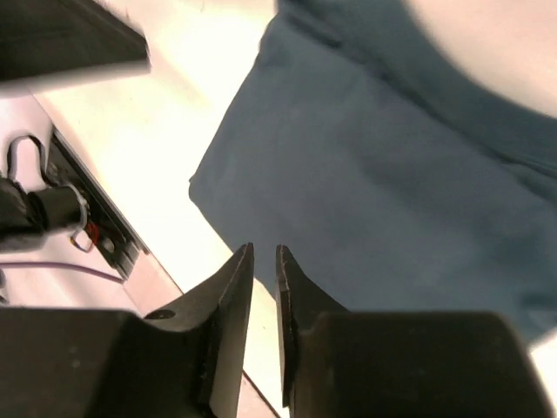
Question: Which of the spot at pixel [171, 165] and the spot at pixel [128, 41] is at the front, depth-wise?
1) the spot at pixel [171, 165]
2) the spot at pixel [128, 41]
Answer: 2)

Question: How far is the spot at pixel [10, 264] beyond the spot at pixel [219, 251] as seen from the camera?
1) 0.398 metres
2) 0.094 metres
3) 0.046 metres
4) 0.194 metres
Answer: 1)

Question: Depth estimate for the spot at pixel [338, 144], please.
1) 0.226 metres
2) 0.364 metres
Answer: 1)

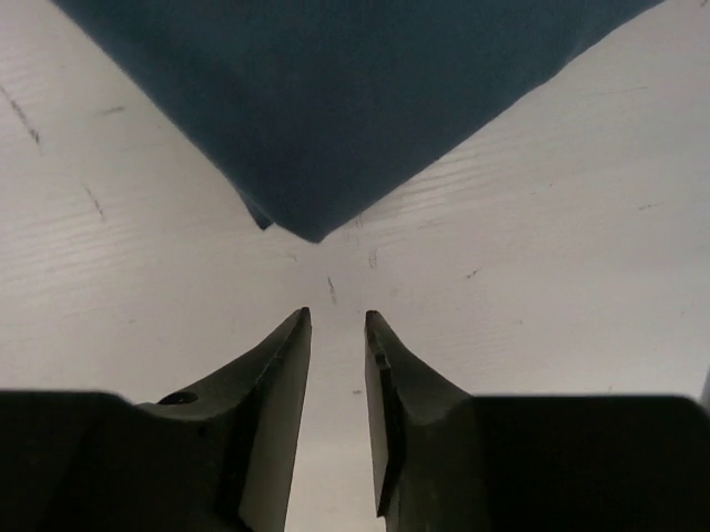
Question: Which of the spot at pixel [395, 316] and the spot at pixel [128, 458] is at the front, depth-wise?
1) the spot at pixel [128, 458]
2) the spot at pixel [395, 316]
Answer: 1)

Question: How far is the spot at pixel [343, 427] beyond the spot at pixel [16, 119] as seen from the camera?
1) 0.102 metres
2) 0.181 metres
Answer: 1)

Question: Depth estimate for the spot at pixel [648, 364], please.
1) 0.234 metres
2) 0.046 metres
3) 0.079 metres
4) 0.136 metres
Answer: 1)

